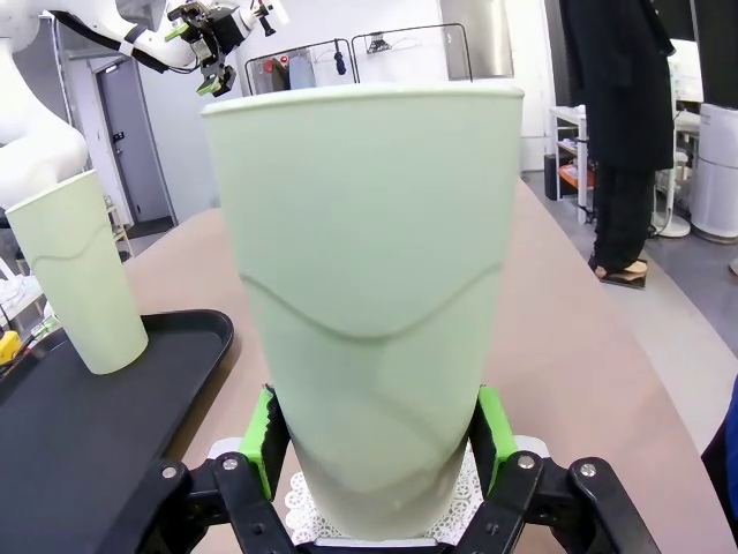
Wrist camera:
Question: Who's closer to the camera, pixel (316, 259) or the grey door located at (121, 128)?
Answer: Pixel (316, 259).

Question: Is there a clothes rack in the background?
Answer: Yes, there is.

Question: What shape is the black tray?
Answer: The black tray is a flat rectangle with rounded corners and a raised rim.

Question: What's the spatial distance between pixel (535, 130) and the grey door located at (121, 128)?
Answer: ~456.9 cm.

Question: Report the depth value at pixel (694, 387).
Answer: ~117.8 cm.

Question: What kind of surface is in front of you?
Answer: A long, smooth, pinkish-beige tabletop is in front of me.

